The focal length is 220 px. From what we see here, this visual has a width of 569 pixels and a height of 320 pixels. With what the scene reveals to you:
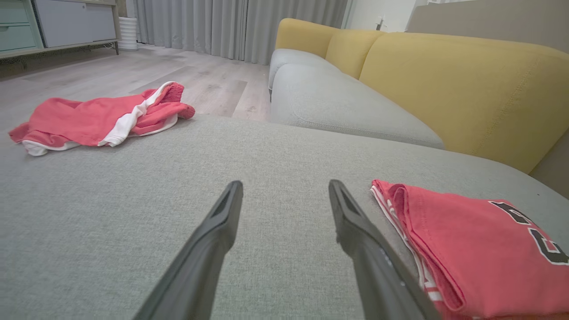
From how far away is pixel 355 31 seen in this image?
1.95m

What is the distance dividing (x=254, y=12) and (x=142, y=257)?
378.3 centimetres

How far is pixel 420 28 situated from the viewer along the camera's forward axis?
146.9cm

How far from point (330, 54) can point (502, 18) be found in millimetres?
1674

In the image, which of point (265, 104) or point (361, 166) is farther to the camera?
point (265, 104)

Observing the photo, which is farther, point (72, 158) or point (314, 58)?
point (314, 58)

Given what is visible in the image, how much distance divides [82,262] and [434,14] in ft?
6.40

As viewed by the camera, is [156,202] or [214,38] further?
[214,38]

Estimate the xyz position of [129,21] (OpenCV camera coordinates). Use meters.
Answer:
(-1.815, -1.739, 2.432)

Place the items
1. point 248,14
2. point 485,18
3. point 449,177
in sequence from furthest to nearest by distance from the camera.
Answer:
point 248,14 > point 485,18 > point 449,177

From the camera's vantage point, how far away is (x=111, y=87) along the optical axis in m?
1.49

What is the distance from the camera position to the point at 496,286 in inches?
6.92

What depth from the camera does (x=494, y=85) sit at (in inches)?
25.15

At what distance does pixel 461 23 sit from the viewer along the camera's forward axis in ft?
3.71

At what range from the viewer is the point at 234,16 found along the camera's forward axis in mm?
3118

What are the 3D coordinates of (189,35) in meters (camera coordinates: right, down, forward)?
(-1.447, -2.043, 3.232)

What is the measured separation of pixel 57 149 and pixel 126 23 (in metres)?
3.15

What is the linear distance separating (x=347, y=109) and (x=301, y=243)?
60.8 cm

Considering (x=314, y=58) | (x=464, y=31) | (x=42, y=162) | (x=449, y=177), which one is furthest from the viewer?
(x=314, y=58)

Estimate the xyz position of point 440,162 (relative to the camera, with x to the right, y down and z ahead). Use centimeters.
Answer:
(30.8, -1.4, 42.2)

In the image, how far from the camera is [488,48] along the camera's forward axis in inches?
27.06

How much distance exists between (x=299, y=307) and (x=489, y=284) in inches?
6.44

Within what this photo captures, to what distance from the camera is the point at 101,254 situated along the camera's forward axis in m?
0.17
